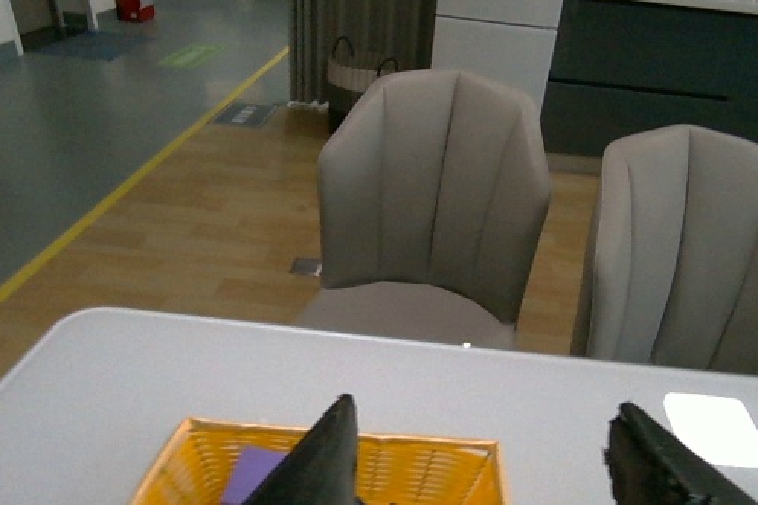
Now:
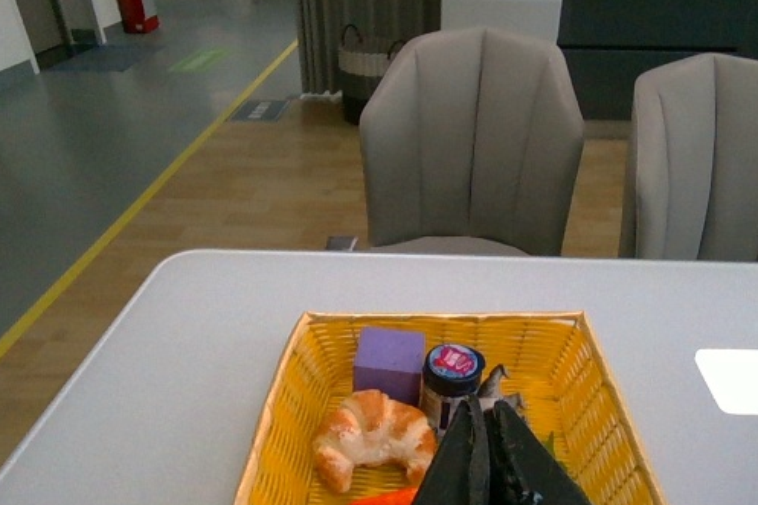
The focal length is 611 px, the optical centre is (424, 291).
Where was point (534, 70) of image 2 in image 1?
[505, 123]
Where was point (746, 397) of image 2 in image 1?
out of view
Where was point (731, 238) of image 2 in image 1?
[693, 320]
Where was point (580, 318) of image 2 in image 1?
[493, 448]
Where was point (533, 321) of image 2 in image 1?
[440, 447]
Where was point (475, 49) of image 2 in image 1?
[446, 94]
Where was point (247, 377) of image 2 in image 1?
[121, 479]
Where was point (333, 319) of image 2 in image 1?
[218, 428]
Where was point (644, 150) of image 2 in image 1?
[607, 224]
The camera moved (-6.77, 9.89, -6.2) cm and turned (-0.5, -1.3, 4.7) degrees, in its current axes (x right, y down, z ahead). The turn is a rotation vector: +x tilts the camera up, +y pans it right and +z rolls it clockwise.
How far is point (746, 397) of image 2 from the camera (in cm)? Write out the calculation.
Match in image 1: out of view, so can't triangulate
Depth by eye: about 58.9 cm
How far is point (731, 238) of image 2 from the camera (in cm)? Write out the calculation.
Match in image 1: (693, 320)
Lens distortion: small
With the camera's turn undone = (693, 320) rotated by (0.5, 1.3, -4.7) degrees = (711, 292)
Shift in y = 292 - 238 = 54 px
Pixels from centre = 292 - 291 = 1 px
Depth = (focal length * move down - pixels from centre * move ahead) / shift = (611 * 9.89 - 1 * (-6.2)) / 54 = (6042.79 - (-6.2)) / 54 = 6048.99 / 54 = 112.0 cm
